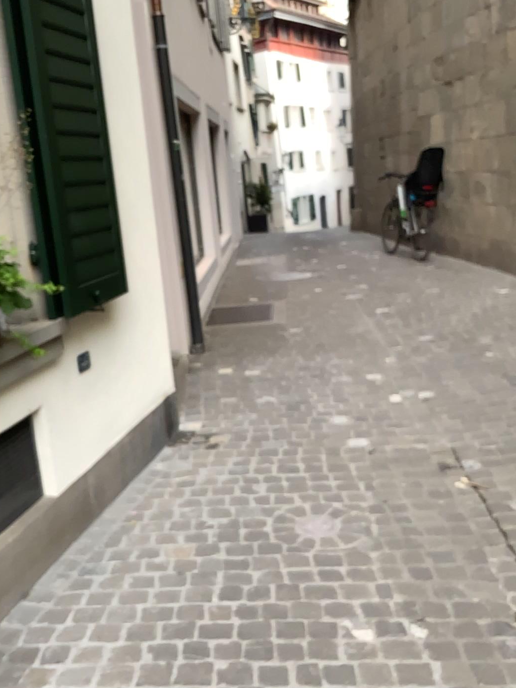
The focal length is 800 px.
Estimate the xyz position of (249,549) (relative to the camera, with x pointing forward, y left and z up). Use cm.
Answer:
(303, 3, -77)

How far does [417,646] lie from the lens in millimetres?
2428

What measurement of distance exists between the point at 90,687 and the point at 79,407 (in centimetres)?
127

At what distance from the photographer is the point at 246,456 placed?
3.96 m

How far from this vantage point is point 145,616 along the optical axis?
8.57ft

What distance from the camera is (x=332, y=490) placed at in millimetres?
3540

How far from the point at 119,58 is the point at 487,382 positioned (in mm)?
2828

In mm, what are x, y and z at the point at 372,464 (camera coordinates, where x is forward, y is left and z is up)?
(3813, -540, -565)

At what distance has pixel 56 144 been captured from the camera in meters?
2.93

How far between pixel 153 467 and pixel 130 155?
1.52 meters

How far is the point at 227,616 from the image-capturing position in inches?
102

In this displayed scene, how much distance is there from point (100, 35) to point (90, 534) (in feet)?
7.30

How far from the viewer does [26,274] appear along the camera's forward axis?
9.20 ft

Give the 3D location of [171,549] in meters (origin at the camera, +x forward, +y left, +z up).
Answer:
(3.05, 0.33, -0.78)

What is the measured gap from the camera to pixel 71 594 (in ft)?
9.02

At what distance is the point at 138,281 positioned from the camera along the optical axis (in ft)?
13.0
